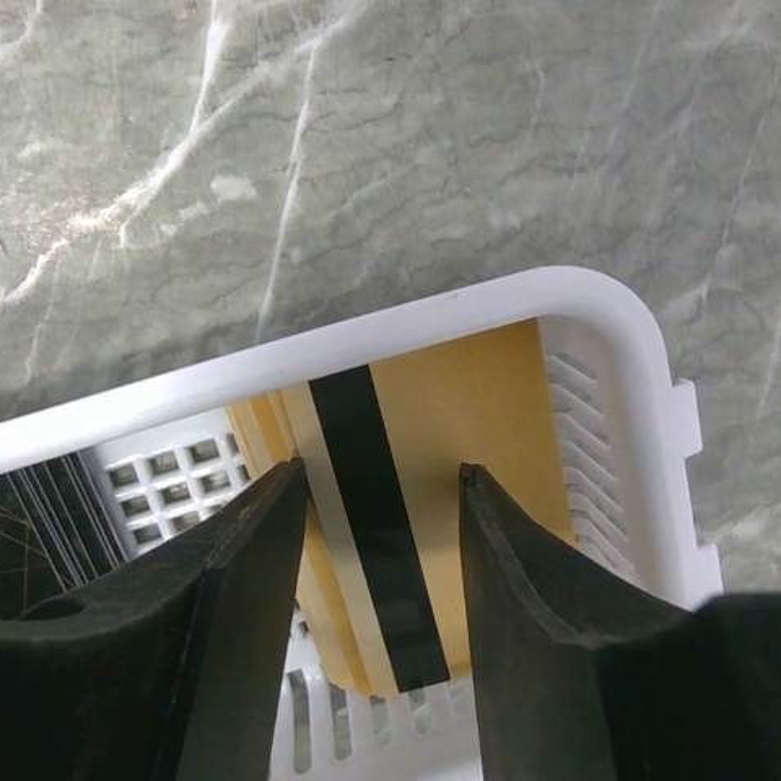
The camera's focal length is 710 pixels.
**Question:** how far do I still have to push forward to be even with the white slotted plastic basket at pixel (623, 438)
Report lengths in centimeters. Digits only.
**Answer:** 1.1

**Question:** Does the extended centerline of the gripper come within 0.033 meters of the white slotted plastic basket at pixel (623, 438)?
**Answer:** no

